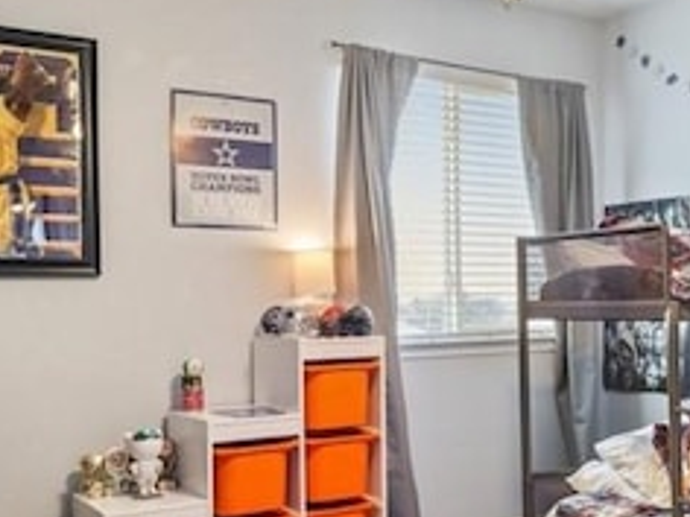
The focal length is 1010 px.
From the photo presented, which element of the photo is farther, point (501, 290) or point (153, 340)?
point (501, 290)

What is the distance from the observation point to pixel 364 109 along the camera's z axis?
422 centimetres

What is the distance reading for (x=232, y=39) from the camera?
4.09 m

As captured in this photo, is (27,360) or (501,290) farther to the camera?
(501,290)

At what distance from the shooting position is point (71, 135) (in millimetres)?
3788

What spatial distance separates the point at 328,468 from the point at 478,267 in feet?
4.20

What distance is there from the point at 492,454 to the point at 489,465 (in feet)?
0.18

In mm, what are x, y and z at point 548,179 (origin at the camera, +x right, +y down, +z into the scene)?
(954, -372, 4653)

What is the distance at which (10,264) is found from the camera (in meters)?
3.69

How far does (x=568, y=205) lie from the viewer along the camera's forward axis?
468 centimetres

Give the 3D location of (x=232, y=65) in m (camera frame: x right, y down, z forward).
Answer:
(-0.41, -0.74, 4.09)

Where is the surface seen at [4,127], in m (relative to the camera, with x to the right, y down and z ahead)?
(-1.10, -0.43, 3.70)

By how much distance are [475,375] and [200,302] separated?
4.21 feet

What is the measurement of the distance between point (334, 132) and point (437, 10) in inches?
30.7

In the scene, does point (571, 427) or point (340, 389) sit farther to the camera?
point (571, 427)

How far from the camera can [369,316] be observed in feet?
13.1

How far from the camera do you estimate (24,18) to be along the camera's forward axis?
3.76 metres

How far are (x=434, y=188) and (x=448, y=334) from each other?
25.8 inches

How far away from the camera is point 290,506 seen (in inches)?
147

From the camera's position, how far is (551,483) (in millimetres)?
3866

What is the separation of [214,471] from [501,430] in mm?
1498
